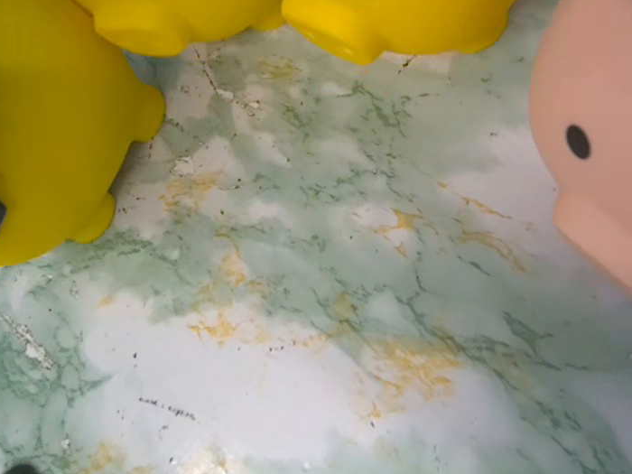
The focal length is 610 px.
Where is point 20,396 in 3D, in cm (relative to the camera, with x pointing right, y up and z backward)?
(-12.8, -6.3, -27.6)

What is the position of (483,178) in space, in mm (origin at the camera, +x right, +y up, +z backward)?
(61, 21, -216)

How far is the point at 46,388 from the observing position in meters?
0.272

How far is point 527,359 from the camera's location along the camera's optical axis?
0.654 feet

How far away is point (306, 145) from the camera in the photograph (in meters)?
0.247

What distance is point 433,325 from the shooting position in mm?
213

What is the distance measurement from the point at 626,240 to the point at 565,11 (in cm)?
4.9

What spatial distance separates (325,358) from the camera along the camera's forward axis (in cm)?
22.6

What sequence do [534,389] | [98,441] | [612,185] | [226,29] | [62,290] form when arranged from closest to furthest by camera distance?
[612,185] < [534,389] < [226,29] < [98,441] < [62,290]

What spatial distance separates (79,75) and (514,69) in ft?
0.545

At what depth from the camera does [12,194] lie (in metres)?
0.232

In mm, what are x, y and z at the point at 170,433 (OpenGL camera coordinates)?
(-55, -68, -244)

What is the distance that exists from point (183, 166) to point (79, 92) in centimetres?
5.5

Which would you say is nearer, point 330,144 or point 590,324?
point 590,324

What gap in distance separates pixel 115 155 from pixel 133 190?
0.023m

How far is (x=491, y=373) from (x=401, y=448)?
38 millimetres

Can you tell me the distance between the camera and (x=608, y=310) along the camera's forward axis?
0.193 meters

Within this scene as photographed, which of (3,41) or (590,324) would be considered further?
(3,41)

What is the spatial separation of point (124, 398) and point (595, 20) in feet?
0.708

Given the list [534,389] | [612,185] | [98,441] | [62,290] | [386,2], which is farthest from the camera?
[62,290]

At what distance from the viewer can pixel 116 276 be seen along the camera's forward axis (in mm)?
270

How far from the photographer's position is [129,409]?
0.253 m
